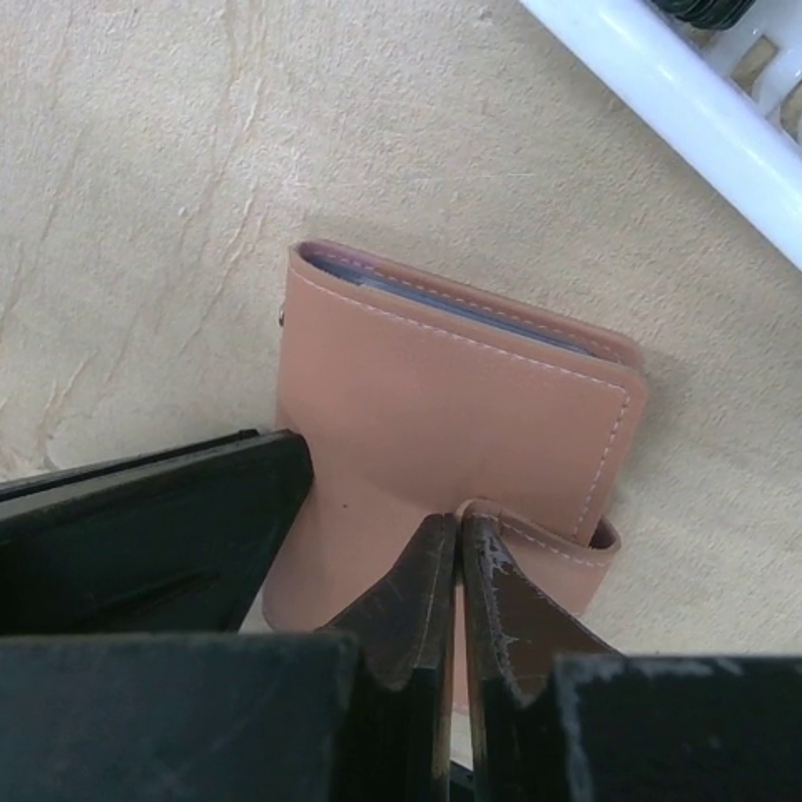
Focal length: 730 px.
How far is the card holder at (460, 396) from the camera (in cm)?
15.8
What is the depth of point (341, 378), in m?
0.15
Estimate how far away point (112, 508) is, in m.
0.12
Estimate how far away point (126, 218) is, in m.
0.17
